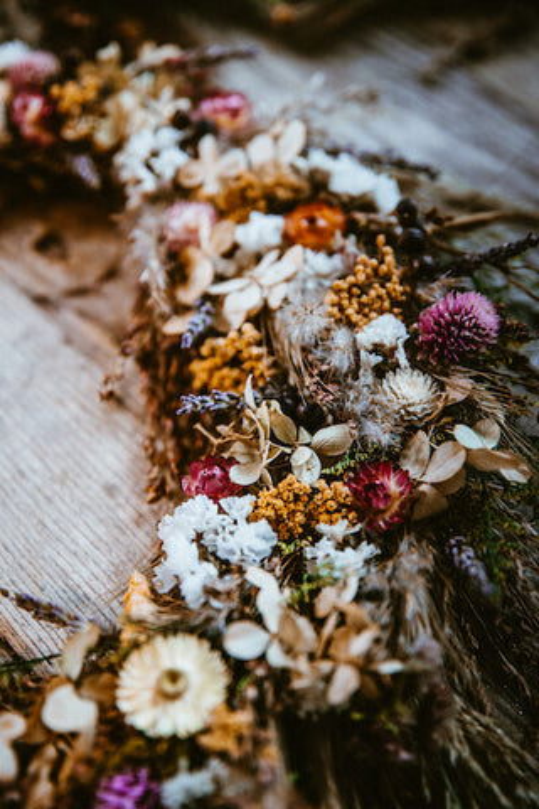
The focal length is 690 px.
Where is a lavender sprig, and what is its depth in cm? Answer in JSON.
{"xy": [209, 403], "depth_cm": 20.4}
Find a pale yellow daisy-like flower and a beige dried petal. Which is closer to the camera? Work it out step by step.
Pale yellow daisy-like flower: pixel (172, 685), depth ~ 16.3 cm
Beige dried petal: pixel (501, 464), depth ~ 18.5 cm
Depths: 16.3 < 18.5
Closer: pale yellow daisy-like flower
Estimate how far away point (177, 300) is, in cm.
23.9
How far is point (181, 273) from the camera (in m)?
0.241
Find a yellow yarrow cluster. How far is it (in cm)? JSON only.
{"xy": [302, 506], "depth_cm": 19.5}
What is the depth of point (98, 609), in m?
0.210
